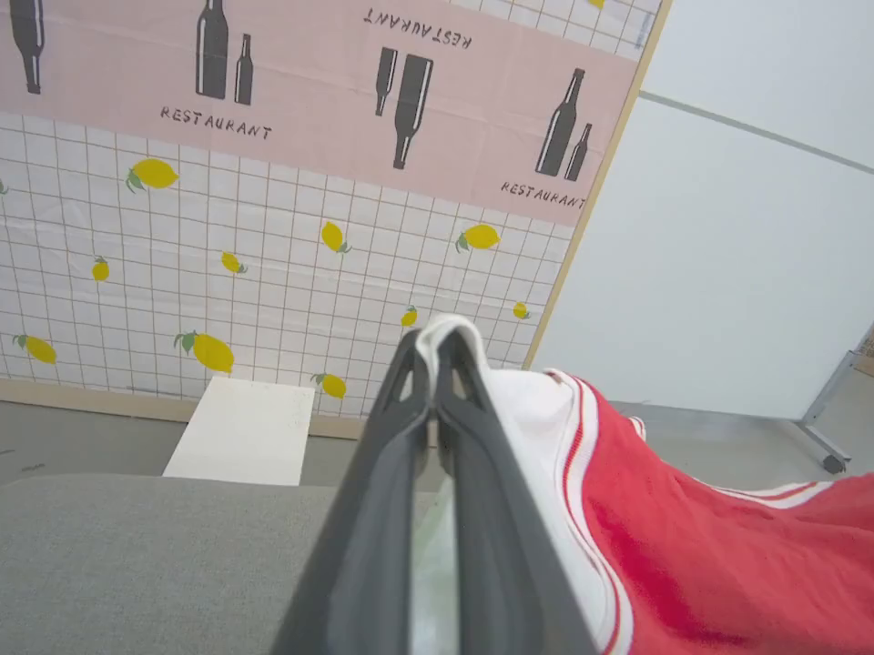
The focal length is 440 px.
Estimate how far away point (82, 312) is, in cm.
85.3
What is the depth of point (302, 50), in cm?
69.3
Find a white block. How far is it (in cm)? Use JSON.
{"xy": [243, 432], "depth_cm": 84.0}
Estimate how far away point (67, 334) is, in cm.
87.1
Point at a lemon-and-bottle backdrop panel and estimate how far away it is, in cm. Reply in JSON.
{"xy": [198, 226], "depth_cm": 80.2}
